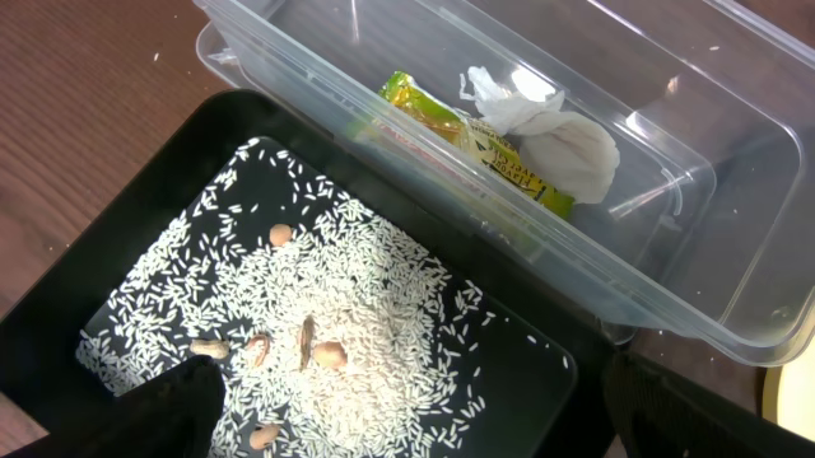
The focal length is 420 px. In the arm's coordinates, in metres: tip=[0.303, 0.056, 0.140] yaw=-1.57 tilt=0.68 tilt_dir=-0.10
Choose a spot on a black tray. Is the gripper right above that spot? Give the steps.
Black tray: pixel (52, 387)
Spot straight below the gripper: (388, 344)
Error right in the picture: about -0.173 m
Error up in the picture: about -0.022 m
Picture right, in the arm's axes = (cos(yaw), sin(yaw)) = (cos(-1.57), sin(-1.57)) = (0.001, -1.000)
Picture up, in the arm's axes = (-sin(yaw), cos(yaw)) = (1.000, 0.001)
Move = error right * picture right + error up * picture up = -0.173 * (0.001, -1.000) + (-0.022) * (1.000, 0.001) = (-0.022, 0.173) m
Target = tip + move = (0.303, 0.056) + (-0.022, 0.173) = (0.281, 0.229) m
Distance to move = sqrt((-0.022)^2 + 0.173^2) = 0.174 m
Lined up (within 0.02 m)? 0.174 >= 0.02, so no
